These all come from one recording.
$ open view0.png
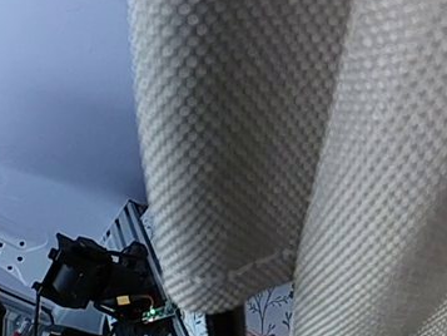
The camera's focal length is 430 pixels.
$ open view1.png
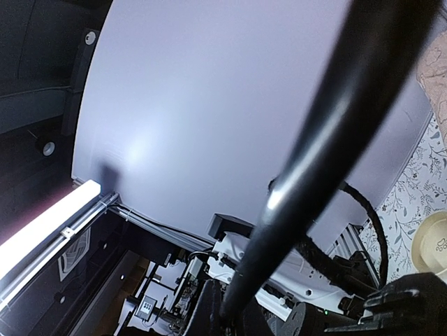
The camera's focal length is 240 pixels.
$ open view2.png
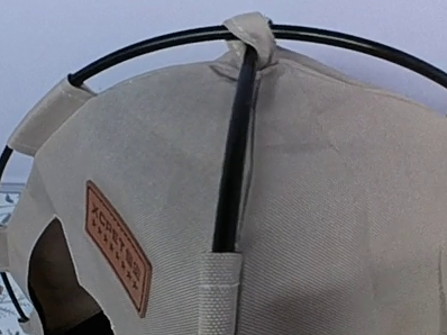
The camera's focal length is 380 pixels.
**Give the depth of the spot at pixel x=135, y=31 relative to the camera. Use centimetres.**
roughly 42.6 cm

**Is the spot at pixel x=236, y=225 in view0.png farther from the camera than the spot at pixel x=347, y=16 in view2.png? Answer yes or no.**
no

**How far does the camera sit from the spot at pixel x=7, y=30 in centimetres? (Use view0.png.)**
roughly 58.2 cm

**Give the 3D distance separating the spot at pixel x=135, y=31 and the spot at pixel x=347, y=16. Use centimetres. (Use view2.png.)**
roughly 24.9 cm

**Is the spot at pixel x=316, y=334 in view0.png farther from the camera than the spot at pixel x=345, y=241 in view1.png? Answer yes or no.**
no

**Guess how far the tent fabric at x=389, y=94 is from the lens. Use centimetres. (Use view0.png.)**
roughly 5.3 cm

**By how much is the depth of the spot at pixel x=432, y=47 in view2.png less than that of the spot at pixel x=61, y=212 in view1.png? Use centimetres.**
8.1 cm

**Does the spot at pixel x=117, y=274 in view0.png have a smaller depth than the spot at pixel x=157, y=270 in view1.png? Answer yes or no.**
yes

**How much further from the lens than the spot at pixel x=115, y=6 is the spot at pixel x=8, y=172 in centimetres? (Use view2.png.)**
roughly 17.1 cm

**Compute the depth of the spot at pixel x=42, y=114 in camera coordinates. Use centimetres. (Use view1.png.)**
roughly 197.5 cm

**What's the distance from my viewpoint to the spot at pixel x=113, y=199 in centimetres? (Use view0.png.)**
roughly 77.1 cm

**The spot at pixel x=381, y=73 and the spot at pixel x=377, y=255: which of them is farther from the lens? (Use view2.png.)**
the spot at pixel x=381, y=73

